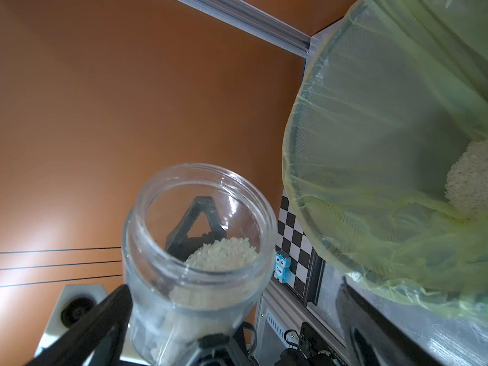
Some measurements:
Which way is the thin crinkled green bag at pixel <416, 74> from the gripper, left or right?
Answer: right
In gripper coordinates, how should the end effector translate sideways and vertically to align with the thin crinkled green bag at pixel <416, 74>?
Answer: 0.194 m right and 0.083 m up
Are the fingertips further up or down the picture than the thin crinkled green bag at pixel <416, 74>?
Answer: down
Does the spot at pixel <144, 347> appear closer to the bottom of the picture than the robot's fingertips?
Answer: yes
